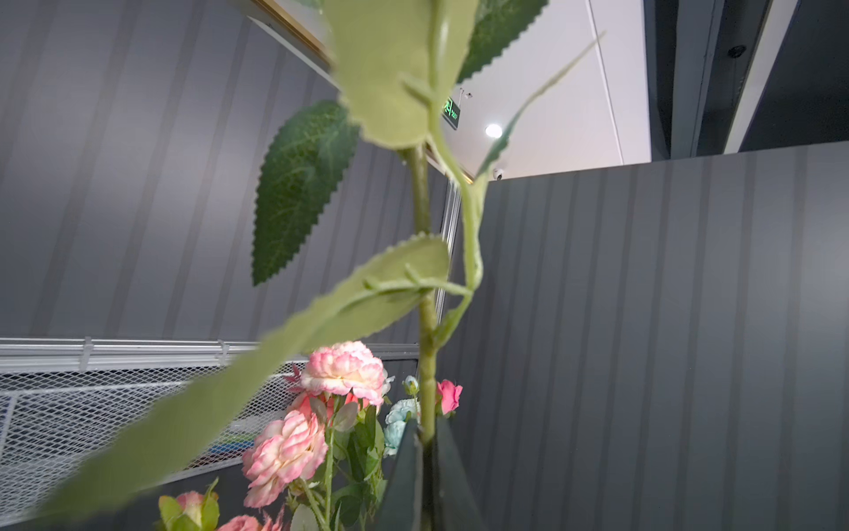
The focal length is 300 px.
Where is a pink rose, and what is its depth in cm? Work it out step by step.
Position in the image: (287, 452)
Opposite edges: (263, 432), (293, 480)
Size in the image = sqrt((293 - 263)^2 + (480 - 432)^2) = 57 px
Real size: about 4.1 cm
Distance = focal length * real size / size in the image = 300 * 4.1 / 57 = 21.6 cm
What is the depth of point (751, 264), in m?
0.505
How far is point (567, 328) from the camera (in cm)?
66.0
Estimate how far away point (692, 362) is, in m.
0.528
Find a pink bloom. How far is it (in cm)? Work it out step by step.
Position in the image: (343, 369)
Opposite edges: (307, 362), (384, 376)
Size in the image = sqrt((384 - 307)^2 + (376 - 362)^2) = 78 px
Real size: about 7.0 cm
Distance = focal length * real size / size in the image = 300 * 7.0 / 78 = 26.9 cm
